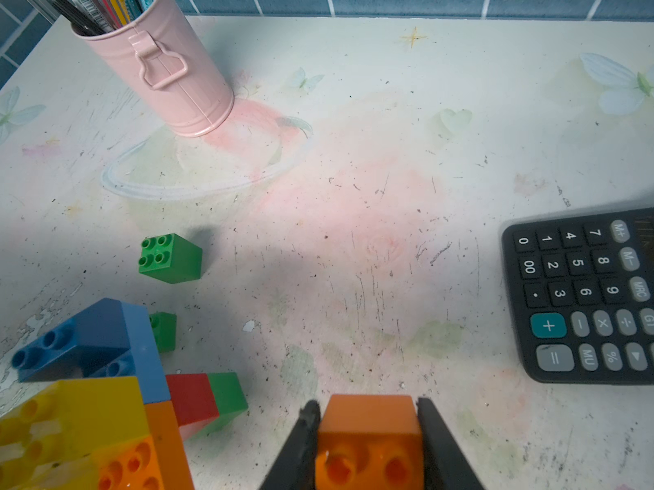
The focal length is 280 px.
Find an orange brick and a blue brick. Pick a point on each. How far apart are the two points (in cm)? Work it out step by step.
Orange brick: pixel (370, 446), depth ≈ 7.3 cm
Blue brick: pixel (90, 339), depth ≈ 14.7 cm
Difference in the image plane ≈ 14.8 cm
Depth difference = 14.7 − 7.3 = 7.4 cm
Distance = √(difference in the image plane² + depth difference²) = √(14.8² + 7.4²) = 16.5 cm
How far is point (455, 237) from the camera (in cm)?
26.3
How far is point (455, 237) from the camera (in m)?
0.263
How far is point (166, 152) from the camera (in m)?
0.357
